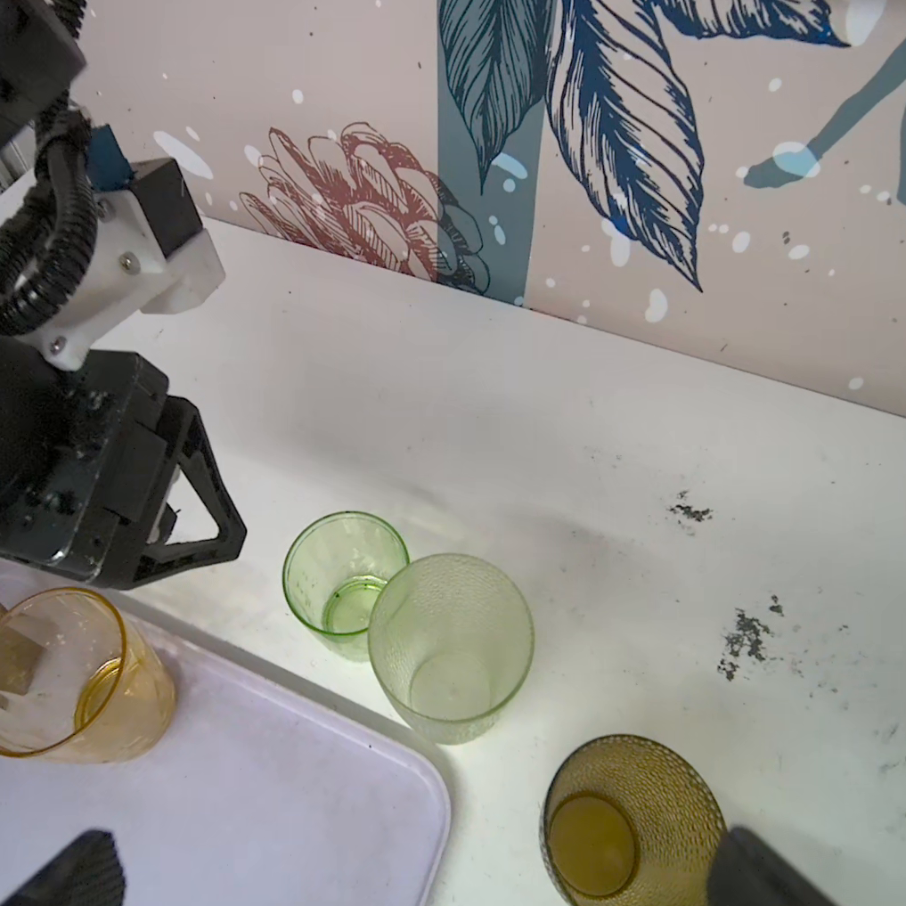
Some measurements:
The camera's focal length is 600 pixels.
jaw tips to the tray at <279, 819> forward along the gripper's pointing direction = 0.179 m
lateral correction for the tray at <279, 819> = Left
